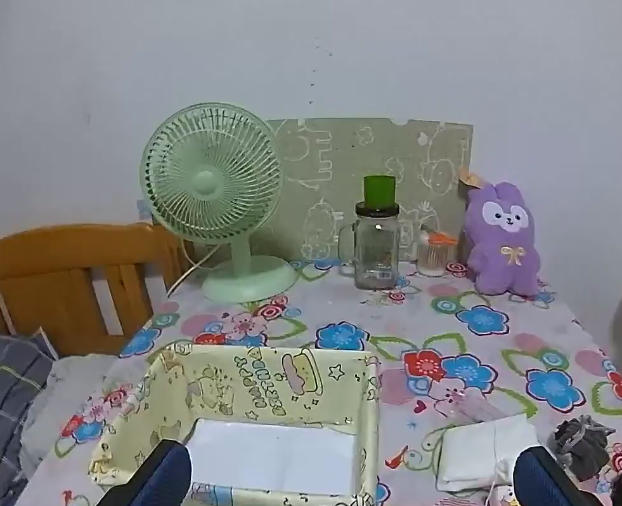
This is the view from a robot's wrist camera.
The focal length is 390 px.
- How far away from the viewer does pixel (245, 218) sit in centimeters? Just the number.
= 57.6
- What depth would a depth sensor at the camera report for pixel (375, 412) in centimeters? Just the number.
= 25.3
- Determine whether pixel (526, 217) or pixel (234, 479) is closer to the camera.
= pixel (234, 479)
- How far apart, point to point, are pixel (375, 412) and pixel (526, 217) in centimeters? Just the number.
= 55.3
